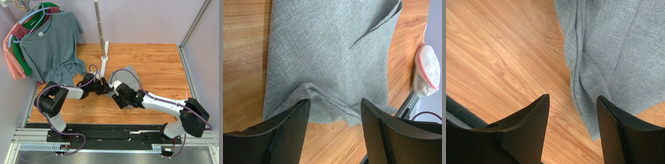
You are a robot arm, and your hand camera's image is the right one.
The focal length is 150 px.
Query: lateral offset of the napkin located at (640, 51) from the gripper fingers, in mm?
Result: 92 millimetres right.
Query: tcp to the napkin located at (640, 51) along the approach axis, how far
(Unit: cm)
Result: Approximately 7.5 centimetres.
